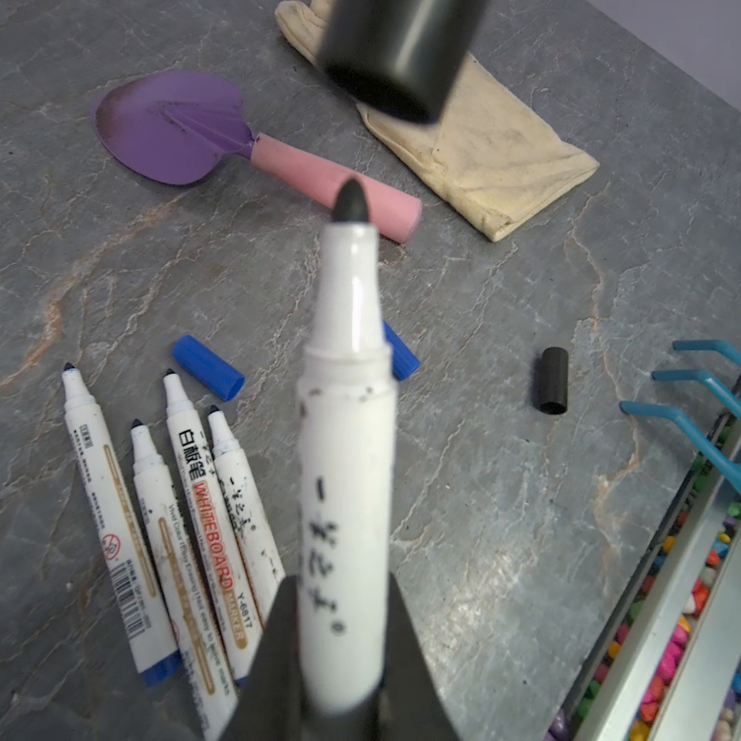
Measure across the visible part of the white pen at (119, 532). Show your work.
Actual size ≈ 12.3 cm
Edges: (70, 363), (163, 679)
Size in the image = √((163 - 70)² + (679 - 363)²) = 329 px
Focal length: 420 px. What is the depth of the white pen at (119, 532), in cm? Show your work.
Depth = focal length · actual size / size in the image = 420 · 12.3 / 329 = 15.7 cm
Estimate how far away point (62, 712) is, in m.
0.145
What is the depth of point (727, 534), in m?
0.227
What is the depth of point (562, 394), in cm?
22.0
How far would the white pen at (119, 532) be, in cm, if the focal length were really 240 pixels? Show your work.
Depth = focal length · actual size / size in the image = 240 · 12.3 / 329 = 9.0 cm
